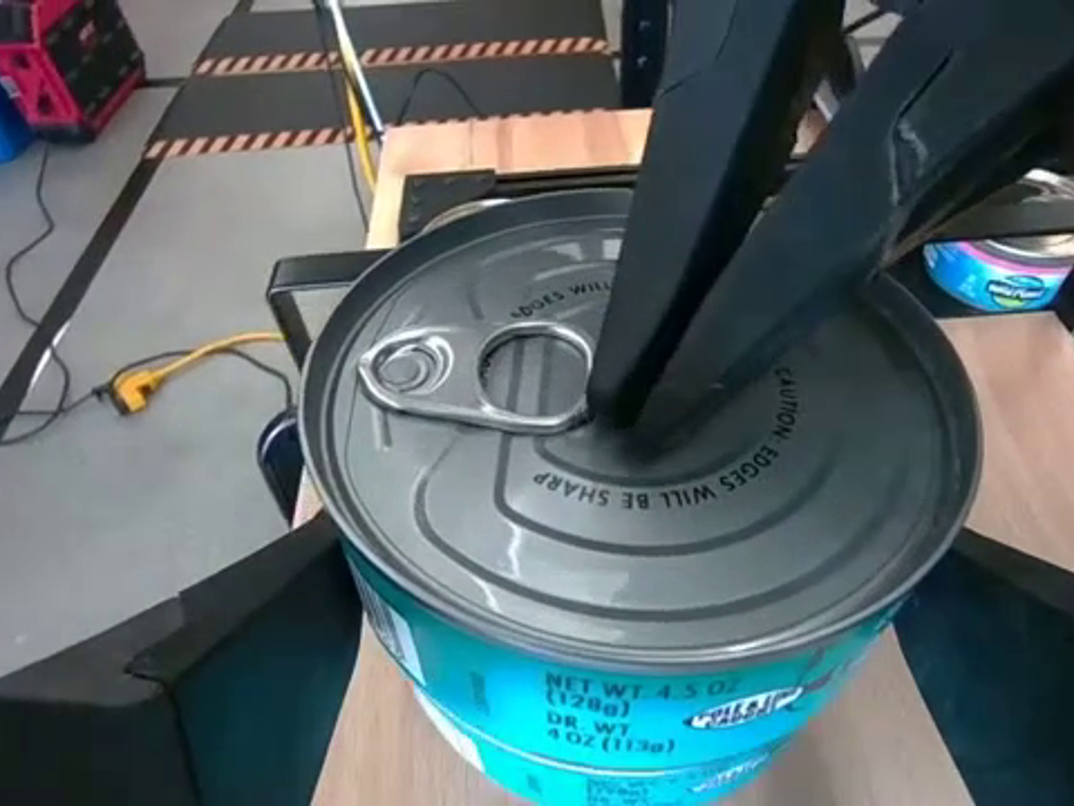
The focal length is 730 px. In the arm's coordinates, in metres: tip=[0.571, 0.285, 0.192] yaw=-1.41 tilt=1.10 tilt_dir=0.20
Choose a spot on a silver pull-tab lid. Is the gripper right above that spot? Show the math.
Silver pull-tab lid: pixel (647, 451)
Where the gripper would land: (630, 536)
Error right in the image ≈ 0.002 m
Error up in the image ≈ -0.008 m, after correcting for the viewing angle (in raw pixels, the point is above the landing spot)
Image right, in the arm's axes = (cos(yaw), sin(yaw)) = (cos(-1.41), sin(-1.41)) = (0.160, -0.987)
Image up, in the arm's axes = (-sin(yaw), cos(yaw)) = (0.987, 0.160)
Move = error right × image right + error up × image up = 0.002 × (0.160, -0.987) + (-0.008) × (0.987, 0.160) = (-0.008, -0.003) m
New position = tip + move = (0.571, 0.285) + (-0.008, -0.003) = (0.563, 0.282) m
Distance to move = √((-0.008)² + (-0.003)²) = 0.009 m
Lined up (within 0.02 m)? 0.009 < 0.02, so yes
